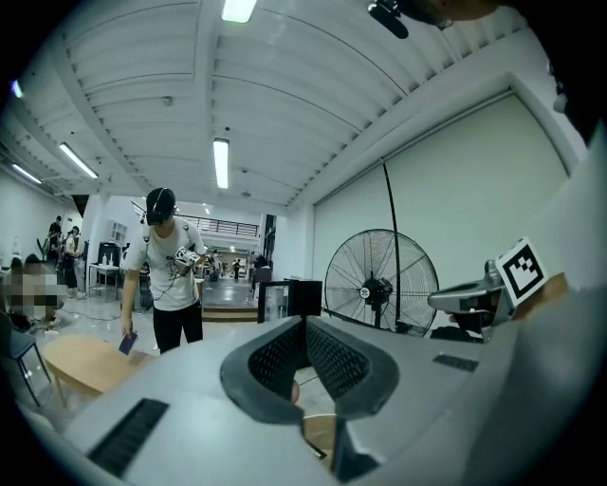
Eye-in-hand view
**Question:** Can you tell if the surface at (375, 196) is closer to the camera than the surface at (312, 218)?
a: Yes
b: No
**Answer:** a

**Question:** Looking at this photo, what's the depth of the surface at (264, 249)?
a: 33 feet
b: 18 feet
**Answer:** b

**Question:** Compute the norm of the vector from the surface at (215, 328) to the surface at (312, 218).
a: 7 feet
b: 15 feet
c: 21 feet
d: 10 feet
**Answer:** d

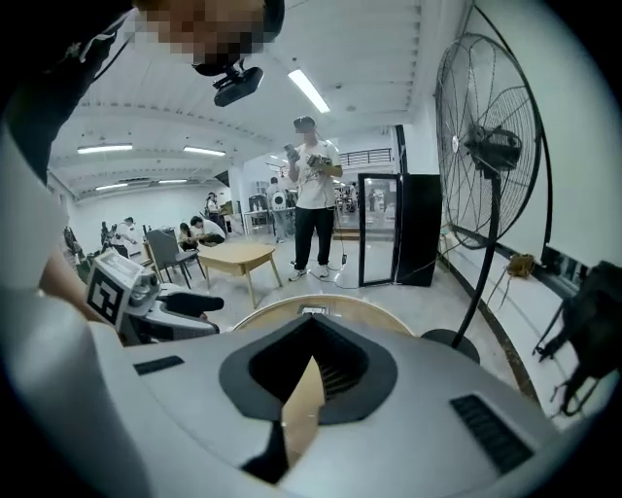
**Question:** Can you tell if the surface at (394, 186) is closer to the camera than the surface at (334, 289)?
a: Yes
b: No
**Answer:** a

**Question:** Looking at this photo, what's the depth of the surface at (378, 267)?
a: 8 feet
b: 5 feet
c: 3 feet
**Answer:** b

**Question:** Compute the norm of the vector from the surface at (334, 289) to the surface at (347, 307).
a: 2 feet
b: 3 feet
**Answer:** b

